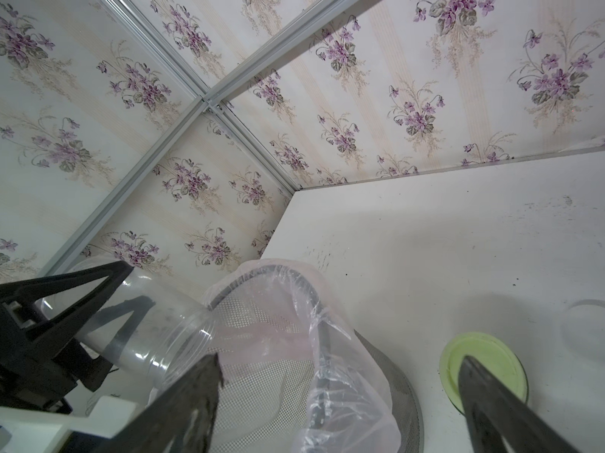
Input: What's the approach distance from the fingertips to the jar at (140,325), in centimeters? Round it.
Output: 10 cm
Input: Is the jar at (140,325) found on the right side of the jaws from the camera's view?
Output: no
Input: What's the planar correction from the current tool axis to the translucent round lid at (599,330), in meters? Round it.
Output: 0.32 m to the right, 0.16 m down
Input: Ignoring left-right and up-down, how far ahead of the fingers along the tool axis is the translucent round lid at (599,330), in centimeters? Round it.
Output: 17 cm
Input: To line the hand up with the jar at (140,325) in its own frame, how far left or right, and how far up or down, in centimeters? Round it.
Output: 17 cm to the left, 9 cm down
